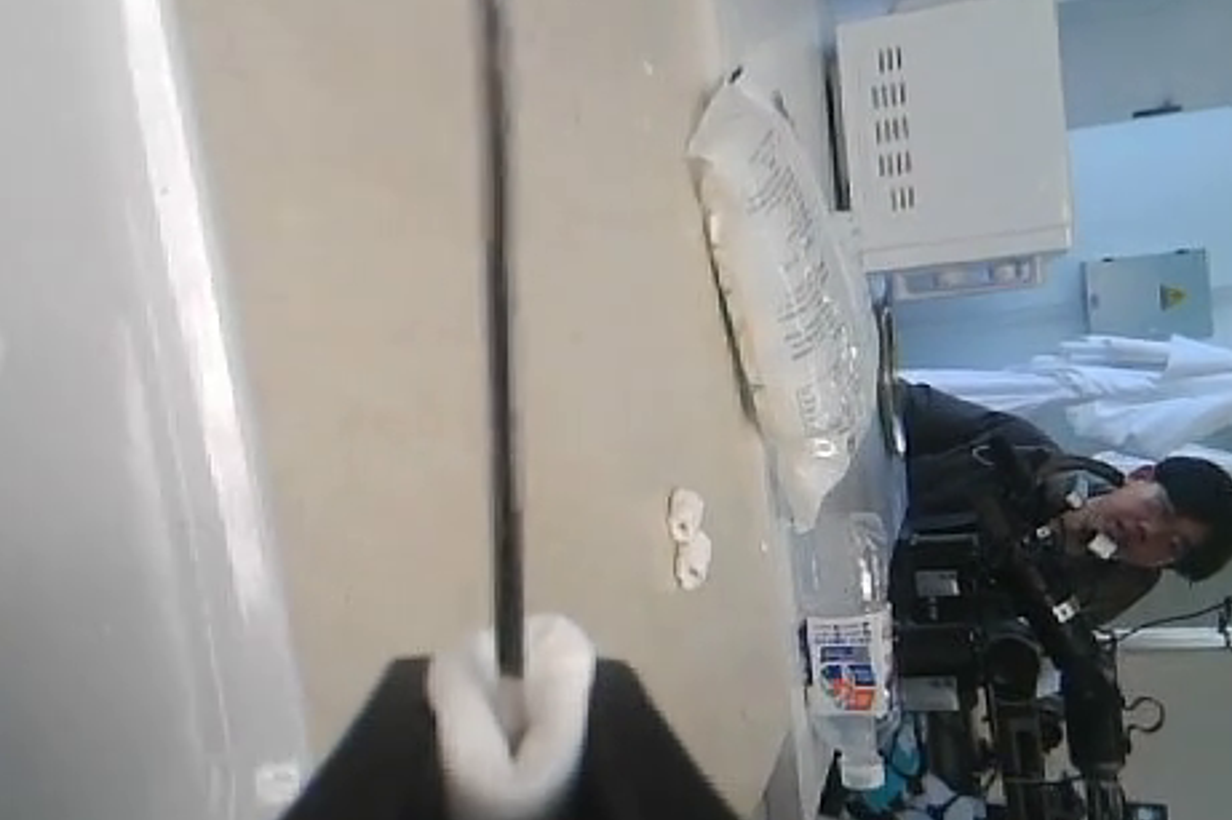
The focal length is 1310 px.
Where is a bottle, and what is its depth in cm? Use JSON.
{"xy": [843, 554], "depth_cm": 92.6}
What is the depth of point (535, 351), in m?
0.486
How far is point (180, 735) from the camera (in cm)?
25.0
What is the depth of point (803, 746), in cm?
89.6
